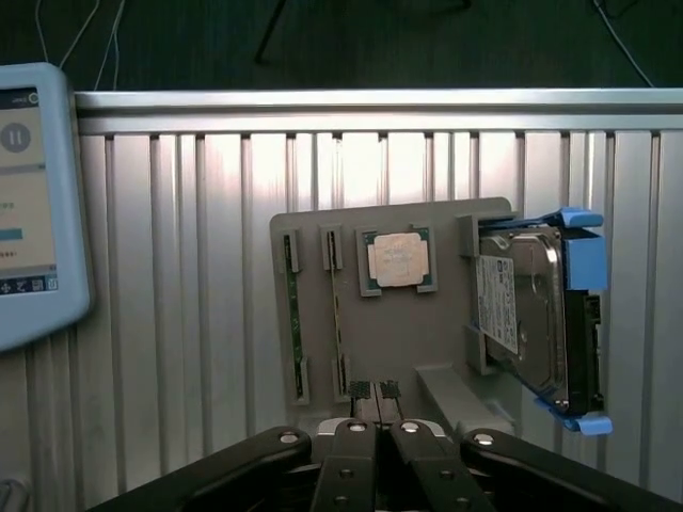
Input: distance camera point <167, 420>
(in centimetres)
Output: about 37.6 cm
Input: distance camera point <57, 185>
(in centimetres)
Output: about 33.5 cm
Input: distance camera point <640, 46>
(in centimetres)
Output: about 119.0 cm
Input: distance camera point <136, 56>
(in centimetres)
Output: about 118.5 cm
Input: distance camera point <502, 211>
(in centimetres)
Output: about 35.9 cm
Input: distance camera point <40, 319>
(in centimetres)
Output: about 33.5 cm
